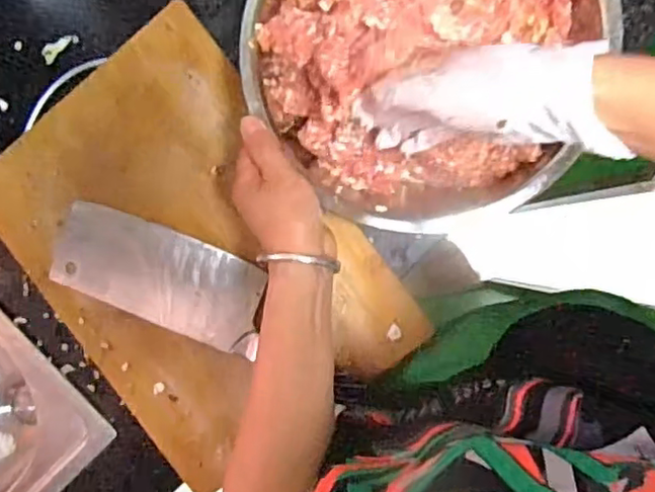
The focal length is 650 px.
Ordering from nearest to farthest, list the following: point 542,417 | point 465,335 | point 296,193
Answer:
point 542,417
point 296,193
point 465,335

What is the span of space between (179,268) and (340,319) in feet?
0.478

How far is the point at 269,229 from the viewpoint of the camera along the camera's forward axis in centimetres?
45.6

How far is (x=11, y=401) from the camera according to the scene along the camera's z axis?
73.7 centimetres

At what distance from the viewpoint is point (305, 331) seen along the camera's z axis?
429 millimetres

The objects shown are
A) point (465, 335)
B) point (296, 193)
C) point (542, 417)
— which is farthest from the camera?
point (465, 335)

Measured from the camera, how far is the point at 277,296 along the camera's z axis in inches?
17.03

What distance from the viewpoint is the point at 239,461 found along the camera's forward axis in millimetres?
391

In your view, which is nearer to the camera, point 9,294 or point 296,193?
point 296,193

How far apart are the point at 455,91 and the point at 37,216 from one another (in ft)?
1.258

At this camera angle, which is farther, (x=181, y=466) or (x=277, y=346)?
(x=181, y=466)

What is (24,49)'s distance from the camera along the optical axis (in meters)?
0.594

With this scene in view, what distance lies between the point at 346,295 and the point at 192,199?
0.522 feet

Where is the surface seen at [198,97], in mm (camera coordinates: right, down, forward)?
(-112, -126, 559)

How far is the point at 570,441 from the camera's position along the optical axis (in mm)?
368

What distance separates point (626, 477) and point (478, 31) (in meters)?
0.303

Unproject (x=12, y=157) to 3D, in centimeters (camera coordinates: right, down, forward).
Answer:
(-28.3, -8.0, 56.3)

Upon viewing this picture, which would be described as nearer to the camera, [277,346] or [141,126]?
[277,346]

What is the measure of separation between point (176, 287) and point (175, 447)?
14.4 centimetres

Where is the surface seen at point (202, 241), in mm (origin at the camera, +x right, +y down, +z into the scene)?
(-111, -4, 564)

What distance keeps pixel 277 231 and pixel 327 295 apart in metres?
0.056

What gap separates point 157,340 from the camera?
554 mm

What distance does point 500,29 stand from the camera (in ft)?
1.512
